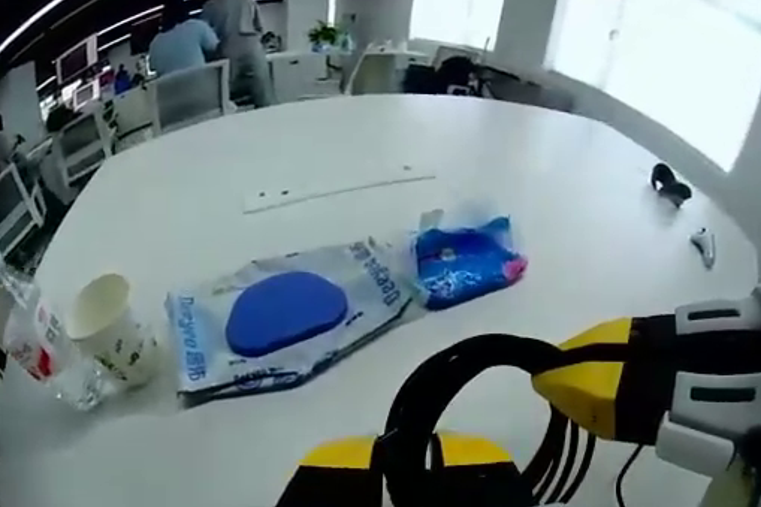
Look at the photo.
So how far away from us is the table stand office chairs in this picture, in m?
I'd say 1.07 metres.

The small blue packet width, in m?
I'd estimate 0.08 metres.

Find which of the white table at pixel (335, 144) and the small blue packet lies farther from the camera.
The white table is further away.

